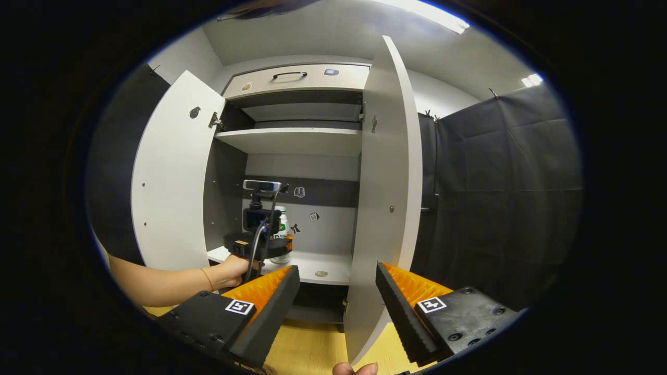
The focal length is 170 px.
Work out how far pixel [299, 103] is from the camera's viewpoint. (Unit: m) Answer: 0.477 m.
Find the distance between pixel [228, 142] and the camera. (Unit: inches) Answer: About 18.0 in from the camera.
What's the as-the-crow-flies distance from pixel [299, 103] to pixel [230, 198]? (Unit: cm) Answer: Just about 45.2 cm.
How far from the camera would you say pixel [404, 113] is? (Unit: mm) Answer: It's 140 mm away.
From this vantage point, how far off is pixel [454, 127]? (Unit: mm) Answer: It's roughly 852 mm from the lens.
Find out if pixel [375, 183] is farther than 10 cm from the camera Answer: Yes.
